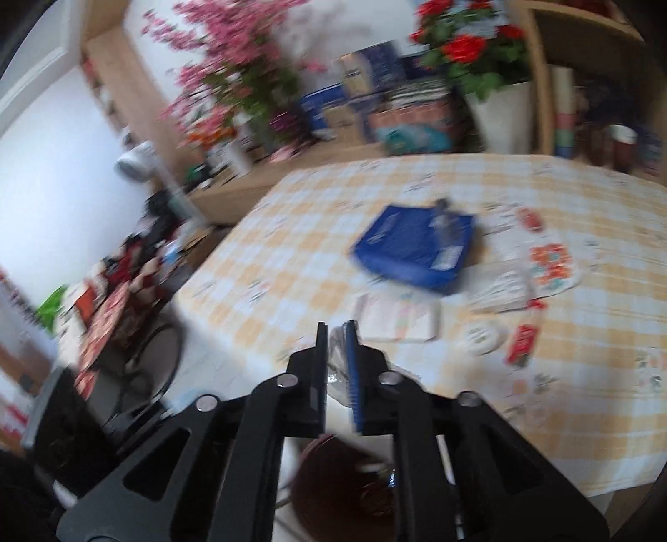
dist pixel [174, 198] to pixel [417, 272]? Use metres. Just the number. 1.845
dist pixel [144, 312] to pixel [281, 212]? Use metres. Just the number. 1.585
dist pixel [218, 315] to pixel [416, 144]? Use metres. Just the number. 0.602
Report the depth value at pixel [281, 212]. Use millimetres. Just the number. 642
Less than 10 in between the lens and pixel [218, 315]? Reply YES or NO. NO
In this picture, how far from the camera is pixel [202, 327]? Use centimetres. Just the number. 47.8
